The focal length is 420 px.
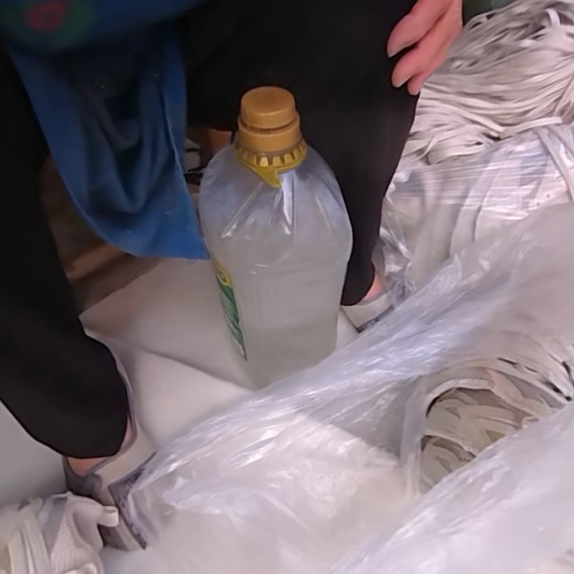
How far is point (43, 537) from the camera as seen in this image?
12.48 inches

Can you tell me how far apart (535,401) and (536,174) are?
0.946 ft

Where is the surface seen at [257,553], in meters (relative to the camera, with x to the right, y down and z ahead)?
(-0.028, 0.252, 0.394)

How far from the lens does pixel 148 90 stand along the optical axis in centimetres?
37.2

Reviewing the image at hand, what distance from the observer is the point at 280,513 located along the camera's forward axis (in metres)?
0.384

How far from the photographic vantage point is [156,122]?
0.383m

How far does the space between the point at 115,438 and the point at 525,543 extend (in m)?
0.346

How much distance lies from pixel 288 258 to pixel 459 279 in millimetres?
233

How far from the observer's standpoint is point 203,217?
1.236 ft

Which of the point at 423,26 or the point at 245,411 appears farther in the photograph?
the point at 245,411

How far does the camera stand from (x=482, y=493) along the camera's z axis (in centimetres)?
26.2

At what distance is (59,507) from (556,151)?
641mm

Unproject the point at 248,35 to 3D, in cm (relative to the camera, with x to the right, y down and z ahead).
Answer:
(-2.8, -18.7, 31.2)

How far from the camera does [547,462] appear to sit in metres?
0.249

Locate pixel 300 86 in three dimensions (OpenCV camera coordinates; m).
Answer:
(0.010, -0.148, 0.311)

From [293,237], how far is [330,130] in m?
0.087

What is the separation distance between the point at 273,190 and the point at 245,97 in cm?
7.0

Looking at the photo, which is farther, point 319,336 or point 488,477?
point 319,336

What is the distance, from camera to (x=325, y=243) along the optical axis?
0.342 m

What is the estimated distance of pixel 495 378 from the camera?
386 mm

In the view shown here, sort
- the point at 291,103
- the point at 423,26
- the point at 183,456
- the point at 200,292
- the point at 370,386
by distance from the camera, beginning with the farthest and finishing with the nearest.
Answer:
the point at 200,292 → the point at 370,386 → the point at 183,456 → the point at 291,103 → the point at 423,26

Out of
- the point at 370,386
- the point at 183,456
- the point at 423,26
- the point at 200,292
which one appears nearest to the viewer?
the point at 423,26

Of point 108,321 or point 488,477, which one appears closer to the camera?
point 488,477
